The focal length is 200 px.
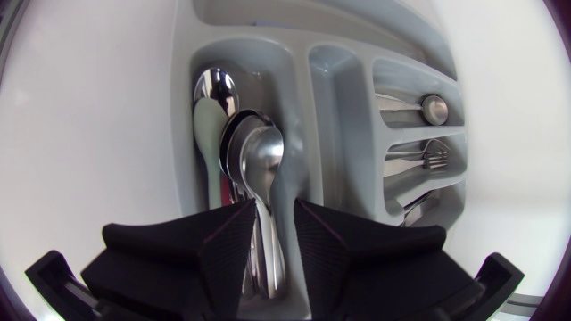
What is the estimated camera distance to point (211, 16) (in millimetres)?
123

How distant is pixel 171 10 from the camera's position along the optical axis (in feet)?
0.37

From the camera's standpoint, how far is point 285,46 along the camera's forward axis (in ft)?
0.34

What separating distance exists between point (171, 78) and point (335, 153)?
119 mm

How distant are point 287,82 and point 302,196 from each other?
65 mm

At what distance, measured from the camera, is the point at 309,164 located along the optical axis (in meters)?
0.11

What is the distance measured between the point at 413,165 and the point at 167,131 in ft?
0.83

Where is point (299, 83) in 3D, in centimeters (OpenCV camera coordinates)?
(1.2, -3.6, 10.5)

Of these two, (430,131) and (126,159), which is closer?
(126,159)

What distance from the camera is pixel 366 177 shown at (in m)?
0.13

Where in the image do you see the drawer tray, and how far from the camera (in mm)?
(302, 106), 106 mm

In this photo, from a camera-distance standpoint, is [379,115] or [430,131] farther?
[430,131]

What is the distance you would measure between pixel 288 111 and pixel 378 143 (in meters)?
0.06

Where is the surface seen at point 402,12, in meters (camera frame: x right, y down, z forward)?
(0.146, -0.161, 0.162)

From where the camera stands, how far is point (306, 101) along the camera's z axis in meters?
0.11

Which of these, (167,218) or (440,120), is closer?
(167,218)

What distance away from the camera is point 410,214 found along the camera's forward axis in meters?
0.21

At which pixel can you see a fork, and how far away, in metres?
[428, 160], 0.221 metres

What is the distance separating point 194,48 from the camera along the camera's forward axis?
9.0 centimetres
